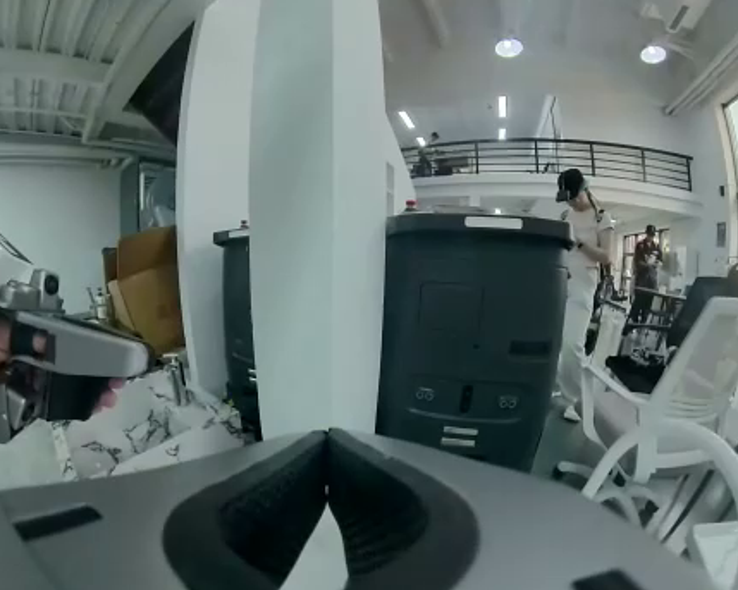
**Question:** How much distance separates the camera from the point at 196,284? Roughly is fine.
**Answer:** 108 cm.

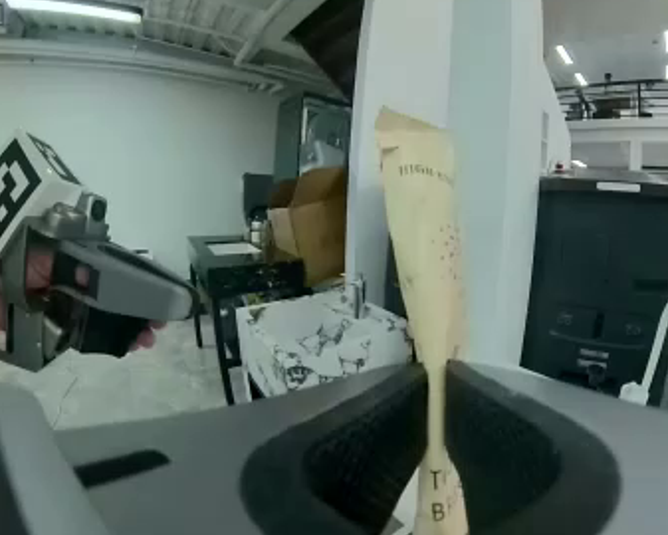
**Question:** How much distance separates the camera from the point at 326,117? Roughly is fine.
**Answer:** 229 cm.

